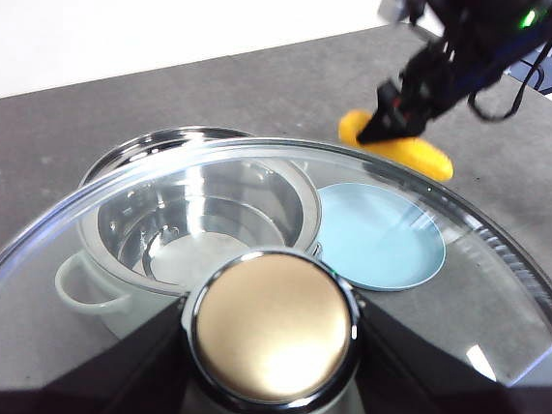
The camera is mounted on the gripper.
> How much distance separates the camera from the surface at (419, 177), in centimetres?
approximately 19 centimetres
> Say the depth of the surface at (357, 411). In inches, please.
approximately 5 inches
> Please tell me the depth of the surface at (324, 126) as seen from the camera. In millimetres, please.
approximately 784 millimetres
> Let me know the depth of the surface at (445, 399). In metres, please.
approximately 0.07 metres
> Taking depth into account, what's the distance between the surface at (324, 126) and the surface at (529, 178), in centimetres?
approximately 35 centimetres
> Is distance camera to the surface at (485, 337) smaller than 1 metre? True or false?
true
